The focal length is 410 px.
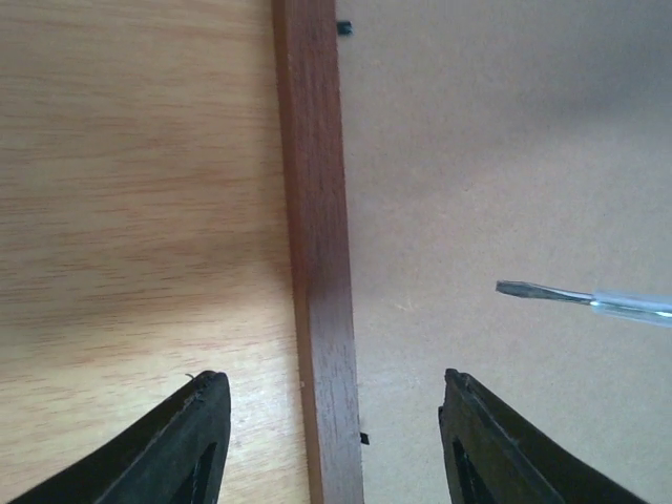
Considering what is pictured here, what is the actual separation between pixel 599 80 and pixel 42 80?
0.204m

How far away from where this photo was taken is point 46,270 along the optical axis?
111 millimetres

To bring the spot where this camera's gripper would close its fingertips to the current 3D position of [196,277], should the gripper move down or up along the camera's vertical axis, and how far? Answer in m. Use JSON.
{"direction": "up", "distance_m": 0.025}

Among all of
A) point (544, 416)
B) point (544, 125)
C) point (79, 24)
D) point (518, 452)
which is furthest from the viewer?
point (544, 416)

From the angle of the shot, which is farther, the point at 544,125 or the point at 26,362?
the point at 544,125

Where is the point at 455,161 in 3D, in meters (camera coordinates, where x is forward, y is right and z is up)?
(0.153, 0.046, 0.033)

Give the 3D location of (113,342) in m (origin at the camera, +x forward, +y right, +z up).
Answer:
(0.120, -0.064, -0.028)

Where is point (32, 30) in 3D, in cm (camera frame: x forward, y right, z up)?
(10.3, -7.6, 5.5)

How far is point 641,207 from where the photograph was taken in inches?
7.69

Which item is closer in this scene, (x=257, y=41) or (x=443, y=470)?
(x=257, y=41)

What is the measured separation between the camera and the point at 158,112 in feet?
0.381

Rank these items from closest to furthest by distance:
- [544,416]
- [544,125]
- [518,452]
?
[518,452], [544,125], [544,416]

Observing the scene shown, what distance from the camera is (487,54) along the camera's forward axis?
0.153 m

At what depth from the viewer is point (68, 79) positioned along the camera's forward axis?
0.353 ft

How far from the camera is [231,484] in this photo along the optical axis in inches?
5.49

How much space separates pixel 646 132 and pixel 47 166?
23.9 cm

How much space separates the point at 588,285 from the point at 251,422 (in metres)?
0.159

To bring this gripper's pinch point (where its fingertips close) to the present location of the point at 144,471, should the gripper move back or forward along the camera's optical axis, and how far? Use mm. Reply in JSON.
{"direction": "back", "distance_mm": 36}

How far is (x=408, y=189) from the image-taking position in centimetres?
14.8

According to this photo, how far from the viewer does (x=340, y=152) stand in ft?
0.421

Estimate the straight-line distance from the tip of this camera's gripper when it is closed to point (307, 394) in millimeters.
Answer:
49

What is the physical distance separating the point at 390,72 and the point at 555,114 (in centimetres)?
7.9

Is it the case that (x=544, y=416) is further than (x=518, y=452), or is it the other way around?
(x=544, y=416)

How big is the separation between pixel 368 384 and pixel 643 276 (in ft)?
0.505

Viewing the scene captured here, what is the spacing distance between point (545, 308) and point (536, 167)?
0.202 ft

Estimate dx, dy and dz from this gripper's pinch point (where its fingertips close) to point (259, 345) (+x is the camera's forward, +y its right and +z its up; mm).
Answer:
(41, -25, 2)

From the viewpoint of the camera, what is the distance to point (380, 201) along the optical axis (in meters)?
0.144
